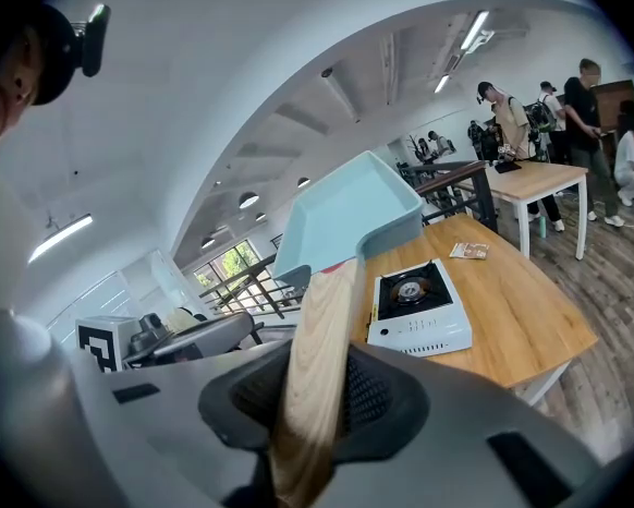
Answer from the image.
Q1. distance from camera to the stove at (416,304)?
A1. 40.9 cm

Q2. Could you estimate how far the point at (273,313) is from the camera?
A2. 248.9 cm

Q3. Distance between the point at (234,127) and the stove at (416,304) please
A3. 175.4 cm

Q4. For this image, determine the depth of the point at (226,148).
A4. 126.1 cm

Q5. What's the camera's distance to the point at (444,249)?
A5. 65.5 cm

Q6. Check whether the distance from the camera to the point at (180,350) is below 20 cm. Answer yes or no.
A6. yes

